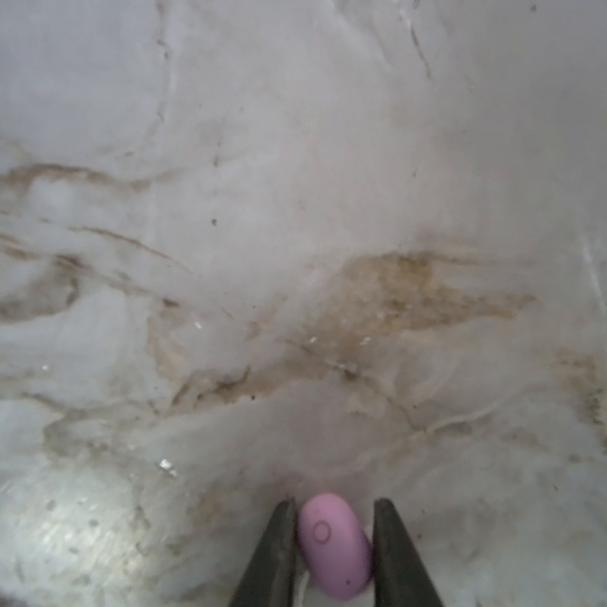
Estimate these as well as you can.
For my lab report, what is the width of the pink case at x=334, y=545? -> 1.4 cm.
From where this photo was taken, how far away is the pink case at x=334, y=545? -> 8.7 cm.
